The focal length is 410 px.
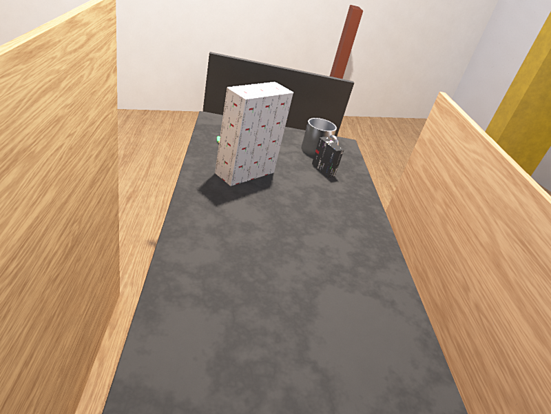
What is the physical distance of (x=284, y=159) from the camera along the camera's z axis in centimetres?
119.1

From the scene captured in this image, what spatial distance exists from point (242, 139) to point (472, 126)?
64.2 centimetres

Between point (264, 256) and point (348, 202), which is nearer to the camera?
point (264, 256)

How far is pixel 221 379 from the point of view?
1.968 ft

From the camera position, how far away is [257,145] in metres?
1.003

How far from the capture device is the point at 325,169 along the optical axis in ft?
3.798

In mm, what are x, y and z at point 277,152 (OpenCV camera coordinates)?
(5, -142, 1075)

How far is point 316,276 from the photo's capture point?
2.687 feet

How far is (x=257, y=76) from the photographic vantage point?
5.095 feet

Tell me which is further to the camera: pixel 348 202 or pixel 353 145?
pixel 353 145

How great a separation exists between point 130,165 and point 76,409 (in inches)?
64.36

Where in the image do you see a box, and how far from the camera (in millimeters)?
[327,156], 1141 millimeters

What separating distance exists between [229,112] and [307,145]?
1.185 feet

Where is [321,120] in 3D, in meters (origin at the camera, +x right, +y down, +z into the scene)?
(0.142, -0.268, 1.266)

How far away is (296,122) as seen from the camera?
1666mm

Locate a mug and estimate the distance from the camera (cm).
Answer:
(316, 134), 120.5 cm

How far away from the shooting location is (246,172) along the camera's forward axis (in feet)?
3.382

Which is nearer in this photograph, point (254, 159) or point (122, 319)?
point (254, 159)

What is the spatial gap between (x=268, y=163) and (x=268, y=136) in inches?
3.34
